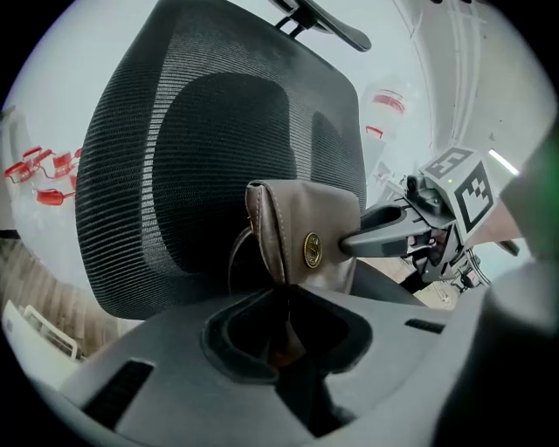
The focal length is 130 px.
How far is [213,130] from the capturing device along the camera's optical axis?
9.4cm

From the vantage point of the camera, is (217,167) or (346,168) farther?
(346,168)

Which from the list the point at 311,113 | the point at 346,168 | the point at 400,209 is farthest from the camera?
the point at 346,168

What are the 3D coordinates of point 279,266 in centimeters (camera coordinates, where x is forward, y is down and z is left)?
(9.9, 3.5, 0.1)

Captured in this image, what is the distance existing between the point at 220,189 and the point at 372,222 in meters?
0.20

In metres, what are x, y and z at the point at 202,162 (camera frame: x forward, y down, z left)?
(0.093, -0.049, 0.065)

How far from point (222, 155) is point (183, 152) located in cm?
3.2

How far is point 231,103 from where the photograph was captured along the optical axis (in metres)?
0.10

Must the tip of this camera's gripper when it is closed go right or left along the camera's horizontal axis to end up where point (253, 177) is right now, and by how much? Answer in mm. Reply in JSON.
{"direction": "left", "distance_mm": 35}

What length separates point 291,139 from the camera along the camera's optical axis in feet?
0.49

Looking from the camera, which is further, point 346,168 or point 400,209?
point 346,168

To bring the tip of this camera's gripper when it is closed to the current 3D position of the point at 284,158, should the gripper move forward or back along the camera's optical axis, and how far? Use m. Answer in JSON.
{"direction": "forward", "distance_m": 0.036}

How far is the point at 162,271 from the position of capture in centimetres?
8.4

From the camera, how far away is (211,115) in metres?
0.09

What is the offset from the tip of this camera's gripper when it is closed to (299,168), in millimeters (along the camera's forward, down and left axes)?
(53, -124, -15)

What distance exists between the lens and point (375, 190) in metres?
0.72

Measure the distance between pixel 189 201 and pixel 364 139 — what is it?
848 mm

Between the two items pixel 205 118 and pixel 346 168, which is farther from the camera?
pixel 346 168

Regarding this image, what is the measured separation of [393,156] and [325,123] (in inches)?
28.43

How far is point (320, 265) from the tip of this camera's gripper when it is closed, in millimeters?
41

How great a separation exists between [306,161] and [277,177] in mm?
57

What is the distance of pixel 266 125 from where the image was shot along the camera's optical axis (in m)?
0.13

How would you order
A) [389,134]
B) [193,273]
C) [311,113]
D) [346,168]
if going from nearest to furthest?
[193,273] → [311,113] → [346,168] → [389,134]

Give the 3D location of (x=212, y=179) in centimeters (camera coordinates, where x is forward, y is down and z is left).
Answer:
(10.1, -3.6, 5.8)

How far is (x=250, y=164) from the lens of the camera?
122 millimetres

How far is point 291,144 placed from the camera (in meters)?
0.15

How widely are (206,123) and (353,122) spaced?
13.63 inches
